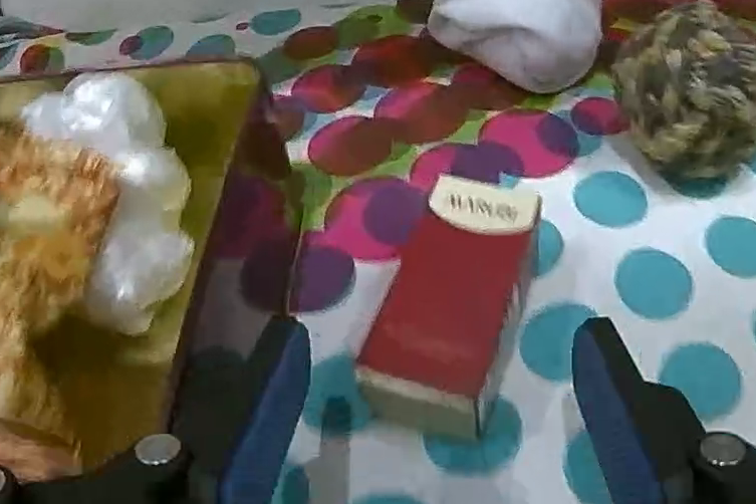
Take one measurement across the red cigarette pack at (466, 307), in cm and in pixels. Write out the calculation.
True span ≈ 3.0 cm
Edge pixels: (390, 283), (513, 322)
Span in pixels = sqrt((513 - 390)^2 + (322 - 283)^2) = 129 px
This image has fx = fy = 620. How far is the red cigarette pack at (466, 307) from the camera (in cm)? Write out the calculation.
Distance from the camera = focal length * true span / span in pixels = 620 * 3.0 / 129 = 14.4 cm
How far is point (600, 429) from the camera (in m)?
0.096
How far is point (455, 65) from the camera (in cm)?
24.8
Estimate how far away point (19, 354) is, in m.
0.107
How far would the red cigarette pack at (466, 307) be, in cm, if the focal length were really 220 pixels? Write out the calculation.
Distance from the camera = focal length * true span / span in pixels = 220 * 3.0 / 129 = 5.1 cm
